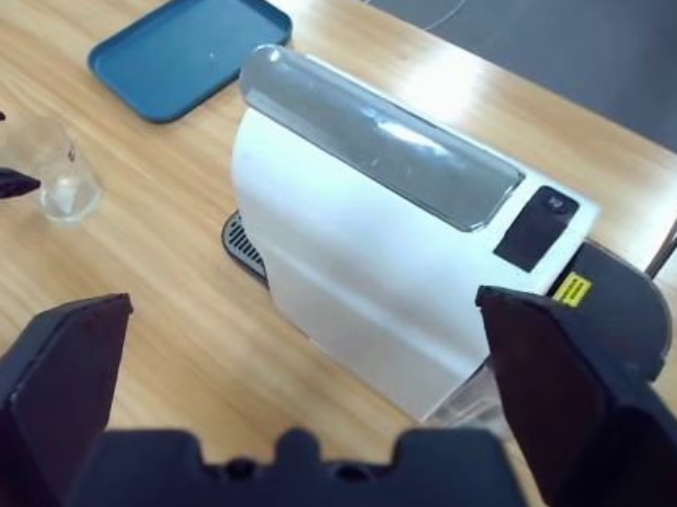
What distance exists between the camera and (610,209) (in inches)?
20.49

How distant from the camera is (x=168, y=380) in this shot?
0.405 metres

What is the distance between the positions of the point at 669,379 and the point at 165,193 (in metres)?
0.522

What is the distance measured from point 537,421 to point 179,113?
55.6 cm

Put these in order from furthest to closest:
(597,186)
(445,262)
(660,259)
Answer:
(597,186)
(660,259)
(445,262)

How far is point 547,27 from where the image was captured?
1833 millimetres

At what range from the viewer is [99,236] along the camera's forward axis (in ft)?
1.578

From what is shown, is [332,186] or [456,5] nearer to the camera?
[332,186]

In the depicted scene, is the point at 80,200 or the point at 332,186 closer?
the point at 332,186

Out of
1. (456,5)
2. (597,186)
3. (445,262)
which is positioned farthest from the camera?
(456,5)

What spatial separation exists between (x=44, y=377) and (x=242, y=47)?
0.620 meters

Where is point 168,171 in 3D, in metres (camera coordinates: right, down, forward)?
(-0.190, -0.092, 0.526)

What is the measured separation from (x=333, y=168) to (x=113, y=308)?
0.173 m

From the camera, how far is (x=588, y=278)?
0.284 meters

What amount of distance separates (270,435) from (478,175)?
269 mm

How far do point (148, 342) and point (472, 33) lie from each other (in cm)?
174.7

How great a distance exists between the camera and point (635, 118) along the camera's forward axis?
1624 mm

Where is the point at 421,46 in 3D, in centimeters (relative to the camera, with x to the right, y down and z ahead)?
(10.1, -25.5, 63.5)

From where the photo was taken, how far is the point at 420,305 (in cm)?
26.0

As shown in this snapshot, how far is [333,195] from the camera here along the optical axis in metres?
0.262

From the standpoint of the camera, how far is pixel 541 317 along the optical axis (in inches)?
3.81

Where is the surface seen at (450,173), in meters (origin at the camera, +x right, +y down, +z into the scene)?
(0.056, -0.040, 0.252)

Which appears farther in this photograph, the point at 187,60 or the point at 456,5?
the point at 456,5
